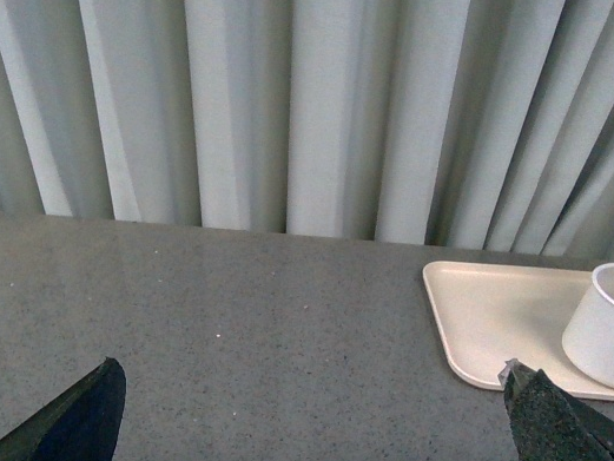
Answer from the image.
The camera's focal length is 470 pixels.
Where in the image do you see the mug, and how far from the camera (in mm)? Answer: (612, 330), 404 millimeters
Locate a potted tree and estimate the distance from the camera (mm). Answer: can't see any potted tree
